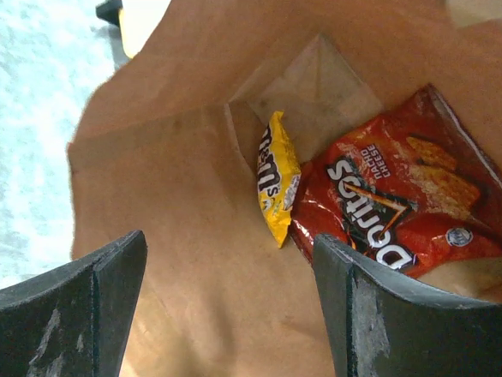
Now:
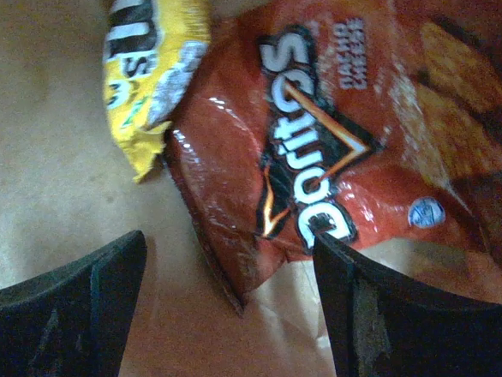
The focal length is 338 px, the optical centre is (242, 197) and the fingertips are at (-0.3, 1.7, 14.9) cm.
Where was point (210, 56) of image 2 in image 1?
[303, 180]
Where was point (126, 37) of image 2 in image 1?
[266, 181]
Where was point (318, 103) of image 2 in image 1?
[365, 189]
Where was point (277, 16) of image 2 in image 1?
[331, 155]
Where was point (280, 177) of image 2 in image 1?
[357, 234]
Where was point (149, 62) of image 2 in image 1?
[277, 188]
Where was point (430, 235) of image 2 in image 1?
[472, 251]
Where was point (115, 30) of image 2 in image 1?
[261, 179]
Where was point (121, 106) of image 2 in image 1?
[269, 209]
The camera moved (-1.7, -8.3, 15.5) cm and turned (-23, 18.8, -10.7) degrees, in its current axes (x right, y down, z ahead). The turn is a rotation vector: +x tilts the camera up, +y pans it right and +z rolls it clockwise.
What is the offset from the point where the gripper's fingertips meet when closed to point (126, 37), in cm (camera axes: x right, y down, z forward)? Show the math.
Same point in image 1: (266, 181)
Lens distortion: small
Without the rotation = (266, 181) rotated by (23, -18.8, 10.7) degrees = (166, 25)
Shift in x = 166 - 126 = 40 px
Pixels from centre = 166 - 242 = -76 px
Depth = (focal length * move right - pixels from centre * move ahead) / shift = (338 * (-1.7) - (-76) * 15.5) / 40 = (-574.6 - (-1178)) / 40 = 603.4 / 40 = 15.1 cm
Right of the camera = (x - centre x) * depth / focal length = (126 - 242) * 15.1 / 338 = -5.2 cm
Down from the camera = (y - centre y) * depth / focal length = (37 - 197) * 15.1 / 338 = -7.1 cm
From the fingertips = (right, down, depth) - fingertips = (-5.2, -7.1, 15.1) - (-0.3, 1.7, 14.9) = (-4.9, -8.8, 0.2) cm
Between the fingers? no
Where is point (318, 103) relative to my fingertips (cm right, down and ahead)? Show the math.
Same point in image 1: (365, 189)
Lens distortion: small
Without the rotation = (365, 189) rotated by (23, -18.8, 10.7) degrees = (266, 63)
Shift in x = 266 - 318 = -52 px
Pixels from centre = 266 - 242 = 24 px
Depth = (focal length * move right - pixels from centre * move ahead) / shift = (338 * (-1.7) - 24 * 15.5) / (-52) = (-574.6 - 372) / (-52) = -946.6 / (-52) = 18.2 cm
Right of the camera = (x - centre x) * depth / focal length = (318 - 242) * 18.2 / 338 = 4.1 cm
Down from the camera = (y - centre y) * depth / focal length = (103 - 197) * 18.2 / 338 = -5.1 cm
From the fingertips = (right, down, depth) - fingertips = (4.1, -5.1, 18.2) - (-0.3, 1.7, 14.9) = (4.4, -6.8, 3.3) cm
Between the fingers? no
